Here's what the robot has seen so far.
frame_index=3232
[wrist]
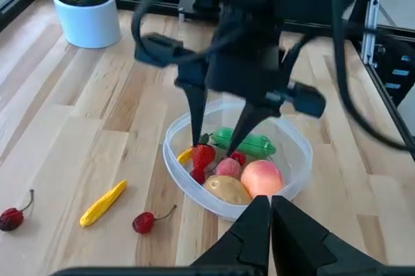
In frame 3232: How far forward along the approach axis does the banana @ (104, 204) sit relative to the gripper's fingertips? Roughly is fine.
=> approximately 190 millimeters
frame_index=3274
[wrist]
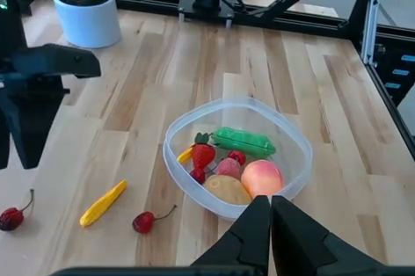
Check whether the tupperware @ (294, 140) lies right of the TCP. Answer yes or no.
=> yes
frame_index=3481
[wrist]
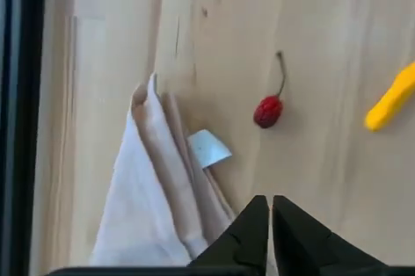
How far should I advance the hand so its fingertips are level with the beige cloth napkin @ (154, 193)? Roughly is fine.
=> approximately 97 millimeters
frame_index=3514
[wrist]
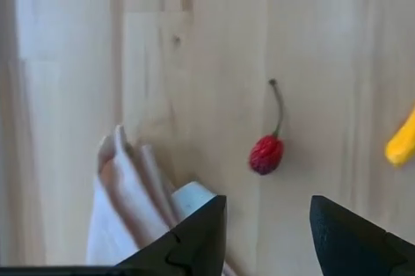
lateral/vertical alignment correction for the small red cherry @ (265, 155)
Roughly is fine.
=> 1 millimeter left, 5 millimeters up
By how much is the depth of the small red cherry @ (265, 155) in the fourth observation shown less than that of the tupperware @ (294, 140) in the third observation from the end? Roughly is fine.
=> 266 millimeters
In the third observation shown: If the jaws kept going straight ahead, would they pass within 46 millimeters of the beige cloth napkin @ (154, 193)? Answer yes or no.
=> no
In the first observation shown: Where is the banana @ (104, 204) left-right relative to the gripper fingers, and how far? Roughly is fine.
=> 176 millimeters left
